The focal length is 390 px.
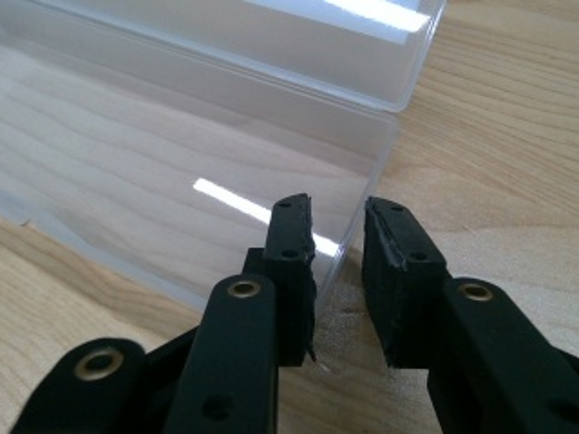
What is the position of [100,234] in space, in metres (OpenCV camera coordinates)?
(-0.057, 0.005, 0.122)

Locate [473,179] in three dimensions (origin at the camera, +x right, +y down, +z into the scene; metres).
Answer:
(0.060, -0.012, 0.125)

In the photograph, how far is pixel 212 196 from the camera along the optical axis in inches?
4.98

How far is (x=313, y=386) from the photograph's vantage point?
98 millimetres

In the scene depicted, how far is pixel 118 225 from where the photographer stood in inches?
4.84

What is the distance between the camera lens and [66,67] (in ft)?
0.518

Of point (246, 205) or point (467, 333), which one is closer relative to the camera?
point (467, 333)

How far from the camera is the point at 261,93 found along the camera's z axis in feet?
0.460

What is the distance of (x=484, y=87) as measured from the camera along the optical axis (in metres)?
0.145

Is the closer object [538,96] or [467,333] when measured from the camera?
[467,333]

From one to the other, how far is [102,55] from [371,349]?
0.147 meters

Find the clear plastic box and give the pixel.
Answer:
(149, 154)

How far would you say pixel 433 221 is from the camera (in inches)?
4.67

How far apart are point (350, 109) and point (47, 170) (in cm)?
10.4

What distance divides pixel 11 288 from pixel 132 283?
1.37 inches

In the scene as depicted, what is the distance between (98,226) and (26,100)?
0.067 metres

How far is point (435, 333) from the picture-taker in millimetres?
72

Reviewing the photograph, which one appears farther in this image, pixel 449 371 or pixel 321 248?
pixel 321 248
